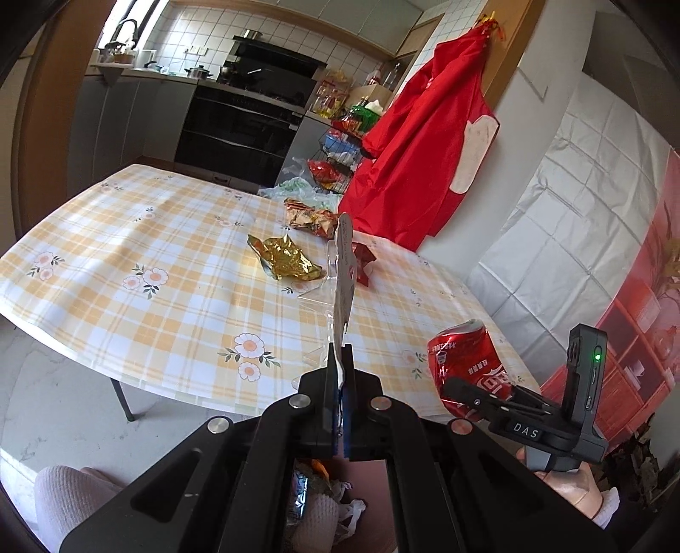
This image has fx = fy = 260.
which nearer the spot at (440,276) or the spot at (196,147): The spot at (440,276)
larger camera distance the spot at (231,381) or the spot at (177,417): The spot at (177,417)
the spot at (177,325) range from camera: 0.271 meters
